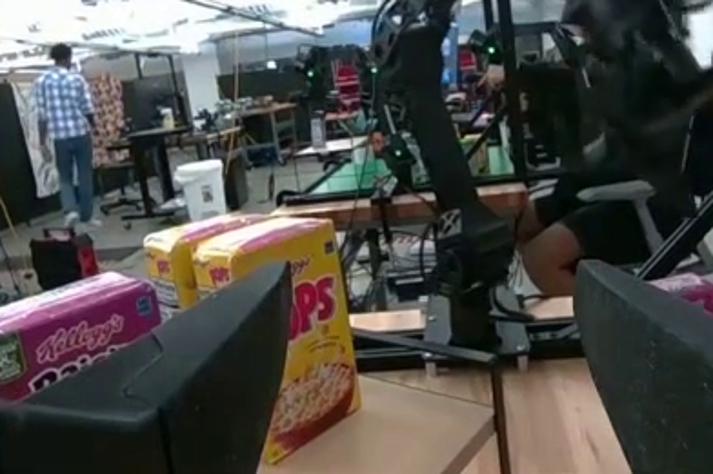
**Question:** If I want the jaws centered on the magenta box located at column 26, row 344 vertically in the wrist view, how far up or down do I go (cm)?
**Answer:** down 8.2

**Question:** left/right distance from the fingertips to the yellow box located at column 284, row 238
Give it in cm.
**Answer:** left 6.8

**Question:** How far is it, along the gripper's heading, from the fingertips to the magenta box located at column 26, row 344 (cm)? Number only.
**Answer:** 9.8

**Question:** How much distance separates the camera from the yellow box located at column 284, row 238 (cm)? Number only.
**Answer:** 32.6

**Question:** is the gripper right of the magenta box located at column 26, row 344
Reply YES or NO.
**Answer:** YES.

